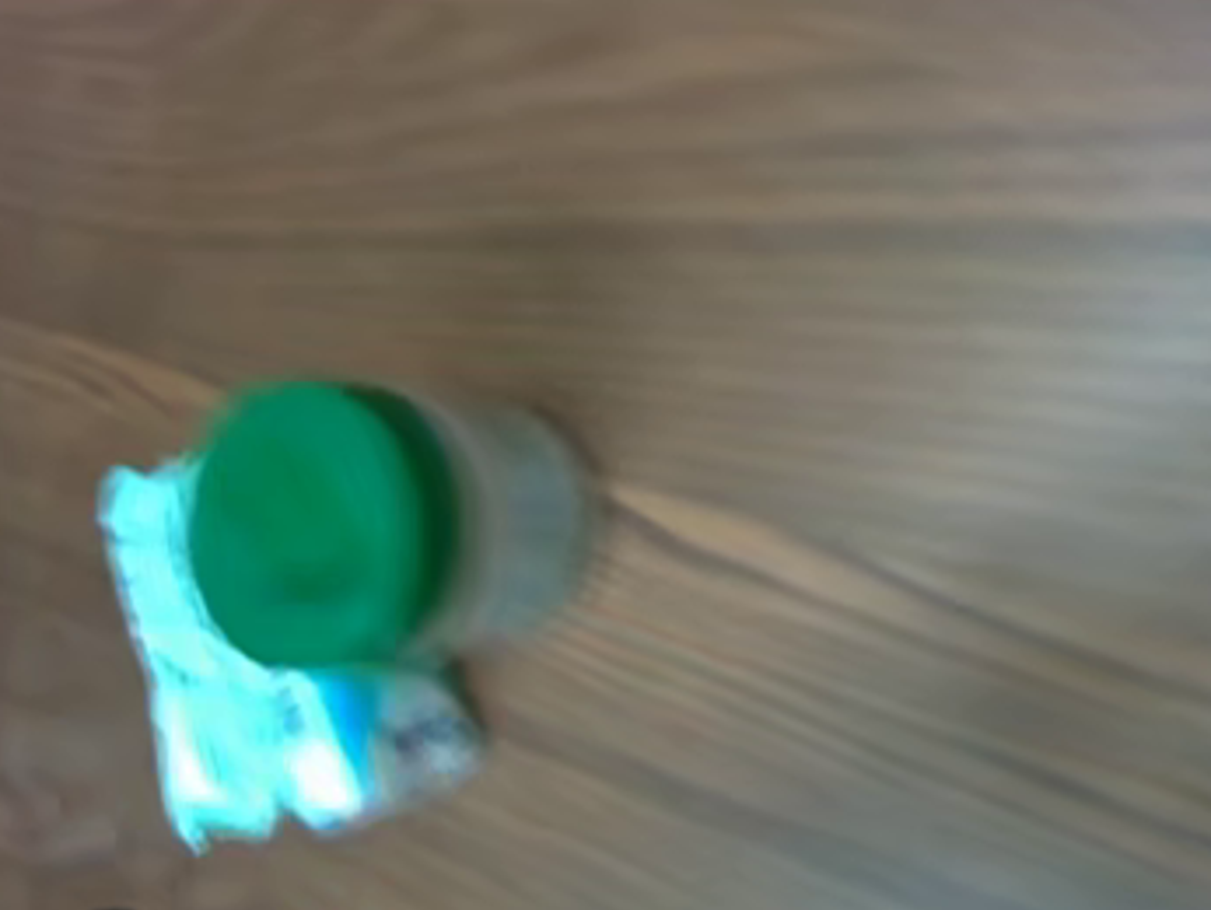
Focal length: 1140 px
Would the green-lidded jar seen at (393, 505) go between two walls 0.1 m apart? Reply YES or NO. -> YES
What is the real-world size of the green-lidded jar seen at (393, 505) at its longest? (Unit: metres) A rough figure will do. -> 0.10
